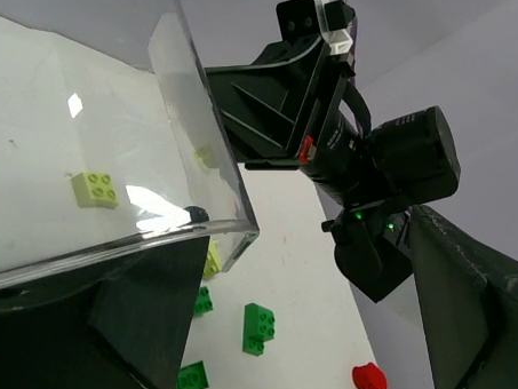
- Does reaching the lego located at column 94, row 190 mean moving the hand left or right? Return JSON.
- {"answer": "left"}
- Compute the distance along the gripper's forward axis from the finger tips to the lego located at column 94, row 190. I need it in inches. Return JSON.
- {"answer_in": 8.6}
